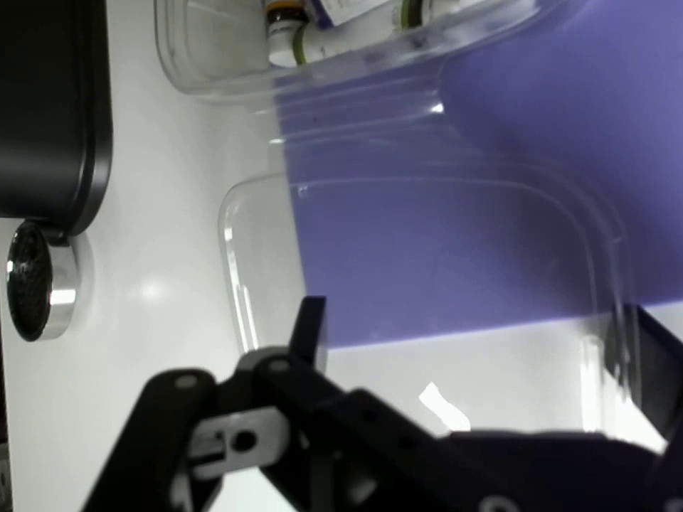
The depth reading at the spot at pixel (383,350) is 226 millimeters.
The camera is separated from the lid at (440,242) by 205 millimeters.
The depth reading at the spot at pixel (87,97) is 393 millimeters.
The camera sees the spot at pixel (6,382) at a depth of 558 millimeters.
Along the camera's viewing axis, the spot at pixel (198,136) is 318 millimeters out.
